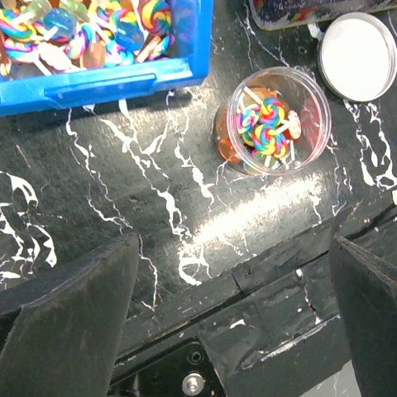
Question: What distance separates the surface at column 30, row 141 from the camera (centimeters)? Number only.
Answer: 29.9

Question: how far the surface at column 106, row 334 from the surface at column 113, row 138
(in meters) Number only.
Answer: 0.215

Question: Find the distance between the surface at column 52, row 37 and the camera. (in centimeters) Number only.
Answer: 26.1

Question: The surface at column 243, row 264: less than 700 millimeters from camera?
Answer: yes

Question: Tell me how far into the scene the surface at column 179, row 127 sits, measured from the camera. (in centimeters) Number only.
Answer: 31.7

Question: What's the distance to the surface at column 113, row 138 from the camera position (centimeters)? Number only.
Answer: 30.9

